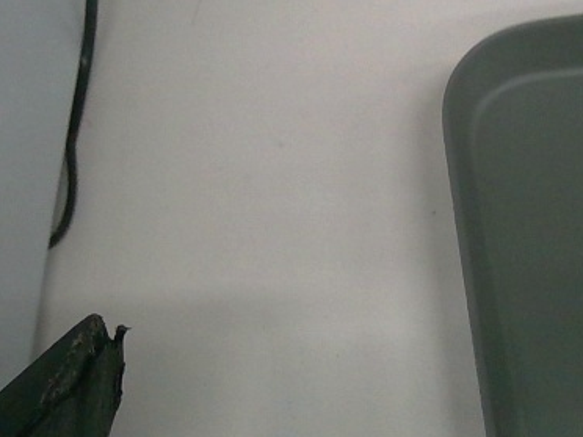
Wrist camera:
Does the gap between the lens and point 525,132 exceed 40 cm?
no

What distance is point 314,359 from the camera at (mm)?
175 mm

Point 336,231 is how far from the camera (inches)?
7.5 in

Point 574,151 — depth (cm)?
18.1 cm

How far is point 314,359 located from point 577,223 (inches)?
3.2 in

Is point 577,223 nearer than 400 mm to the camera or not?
yes

